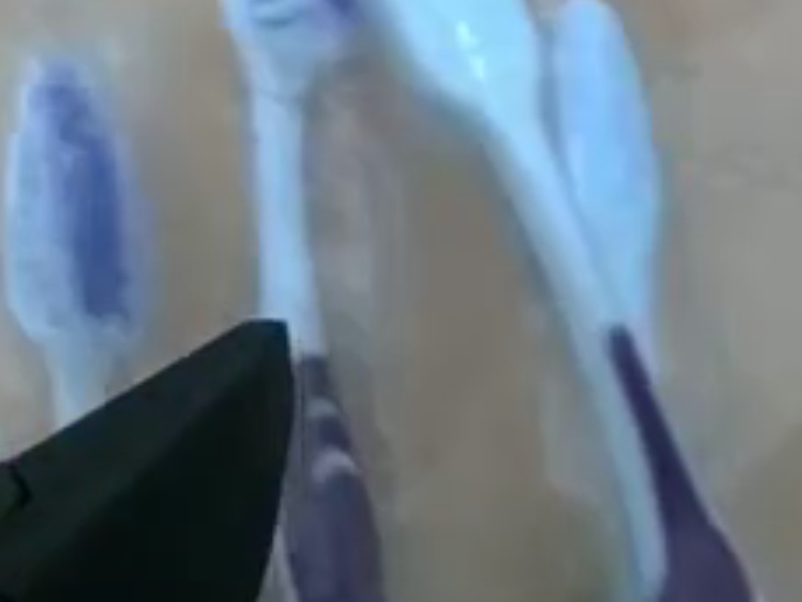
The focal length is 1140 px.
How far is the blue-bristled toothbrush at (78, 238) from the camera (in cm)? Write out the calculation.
Physical size ≈ 1.5 cm
Opposite edges: (1, 244), (145, 234)
Size in pixels = √((145 − 1)² + (244 − 234)²) = 144 px
Distance = focal length × physical size / size in pixels = 1140 × 1.5 / 144 = 11.9 cm
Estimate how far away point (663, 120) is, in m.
0.146
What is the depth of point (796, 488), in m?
0.137
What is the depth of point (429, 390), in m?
0.132
